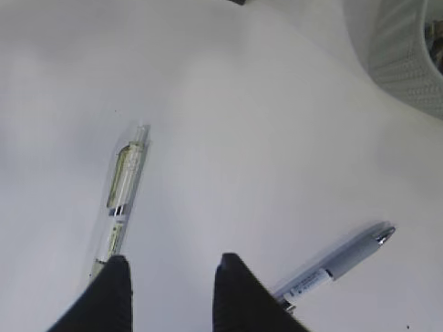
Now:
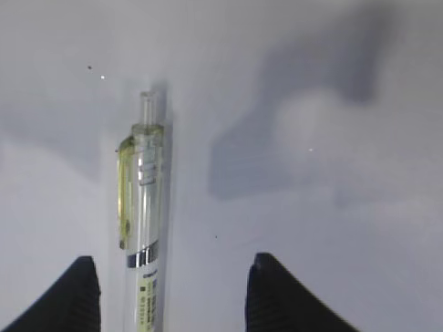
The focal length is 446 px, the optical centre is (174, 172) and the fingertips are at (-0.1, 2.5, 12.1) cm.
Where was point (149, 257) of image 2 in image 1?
[122, 211]
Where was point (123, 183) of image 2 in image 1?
[117, 171]
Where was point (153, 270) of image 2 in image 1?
[123, 219]
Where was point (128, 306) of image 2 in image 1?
[103, 239]
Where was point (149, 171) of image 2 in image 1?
[133, 163]
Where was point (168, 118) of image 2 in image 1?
[147, 141]
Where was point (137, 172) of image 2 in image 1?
[127, 163]
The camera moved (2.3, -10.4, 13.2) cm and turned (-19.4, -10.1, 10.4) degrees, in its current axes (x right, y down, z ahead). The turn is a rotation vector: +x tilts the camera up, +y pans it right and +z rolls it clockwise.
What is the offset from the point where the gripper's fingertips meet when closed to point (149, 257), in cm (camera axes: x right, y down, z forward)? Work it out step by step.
Same point in image 1: (122, 211)
Lens distortion: small
With the camera's turn undone = (122, 211) rotated by (19.4, 10.1, -10.4) degrees = (195, 60)
Shift in y = 60 - 257 = -197 px
Pixels from centre = 60 - 172 = -112 px
Depth = (focal length * move down - pixels from centre * move ahead) / shift = (446 * (-10.4) - (-112) * 13.2) / (-197) = (-4638.4 - (-1478.4)) / (-197) = -3160 / (-197) = 16.0 cm
Right of the camera = (x - centre x) * depth / focal length = (149 - 174) * 16.0 / 446 = -0.9 cm
Down from the camera = (y - centre y) * depth / focal length = (257 - 172) * 16.0 / 446 = 3.0 cm
Offset = (right, down, depth) - fingertips = (-0.9, 3.0, 16.0) - (-0.1, 2.5, 12.1) = (-0.8, 0.5, 3.9) cm
Is that point where the fingertips would close? no
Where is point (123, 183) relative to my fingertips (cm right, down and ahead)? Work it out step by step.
Same point in image 1: (117, 171)
Lens distortion: small
With the camera's turn undone = (117, 171) rotated by (19.4, 10.1, -10.4) degrees = (182, 19)
Shift in y = 19 - 183 = -164 px
Pixels from centre = 19 - 172 = -153 px
Depth = (focal length * move down - pixels from centre * move ahead) / shift = (446 * (-10.4) - (-153) * 13.2) / (-164) = (-4638.4 - (-2019.6)) / (-164) = -2618.8 / (-164) = 16.0 cm
Right of the camera = (x - centre x) * depth / focal length = (123 - 174) * 16.0 / 446 = -1.8 cm
Down from the camera = (y - centre y) * depth / focal length = (183 - 172) * 16.0 / 446 = 0.4 cm
Offset = (right, down, depth) - fingertips = (-1.8, 0.4, 16.0) - (-0.1, 2.5, 12.1) = (-1.7, -2.1, 3.9) cm
Is that point where the fingertips would close? no
